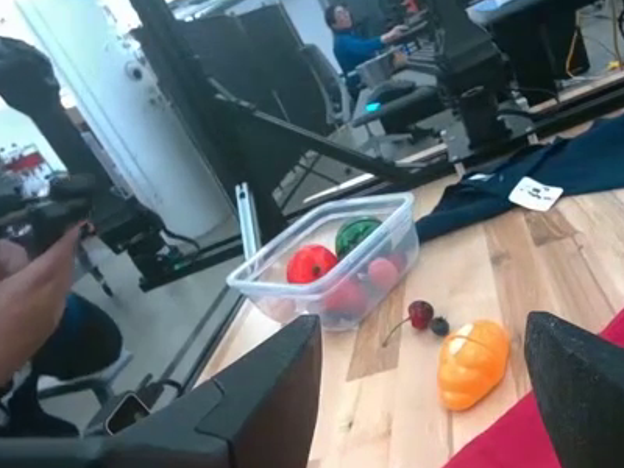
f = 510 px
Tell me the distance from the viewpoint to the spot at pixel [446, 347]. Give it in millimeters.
Roughly 332 millimetres.
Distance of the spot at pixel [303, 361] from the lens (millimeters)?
Looks like 88 millimetres.
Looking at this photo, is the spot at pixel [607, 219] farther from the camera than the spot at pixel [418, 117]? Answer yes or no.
no
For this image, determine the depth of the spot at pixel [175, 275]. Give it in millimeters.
894 millimetres, roughly.
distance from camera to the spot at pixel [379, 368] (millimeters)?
Roughly 402 millimetres.
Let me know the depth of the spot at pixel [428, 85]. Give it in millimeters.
About 1087 millimetres from the camera.
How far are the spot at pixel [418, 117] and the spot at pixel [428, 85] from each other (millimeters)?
About 76 millimetres, straight-line.
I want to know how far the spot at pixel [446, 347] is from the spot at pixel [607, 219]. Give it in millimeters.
approx 214 millimetres
